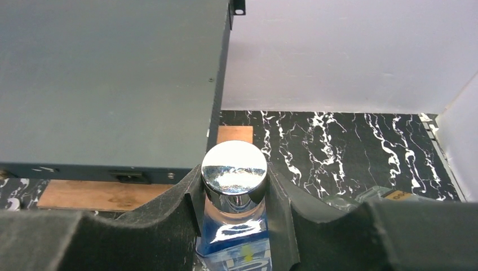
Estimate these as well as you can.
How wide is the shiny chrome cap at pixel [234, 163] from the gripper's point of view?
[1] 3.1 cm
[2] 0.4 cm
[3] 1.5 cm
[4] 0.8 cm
1
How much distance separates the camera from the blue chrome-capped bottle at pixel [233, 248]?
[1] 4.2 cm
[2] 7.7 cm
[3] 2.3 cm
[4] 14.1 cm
4
